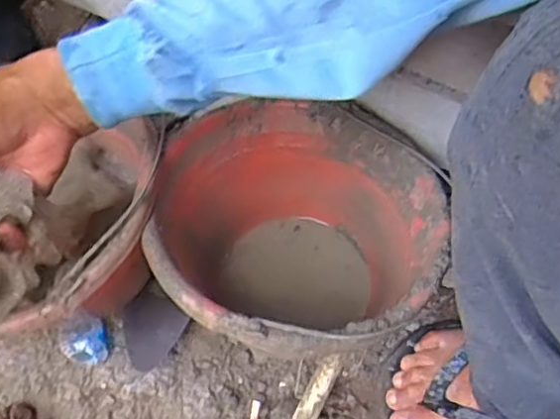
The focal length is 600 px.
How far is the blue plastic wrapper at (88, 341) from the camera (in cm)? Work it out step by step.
Edge pixels: (85, 310), (85, 364)
Real size ≈ 5.4 cm
Size in pixels = 364 − 310 = 54 px
Depth = focal length × real size / size in pixels = 600 × 5.4 / 54 = 60.0 cm
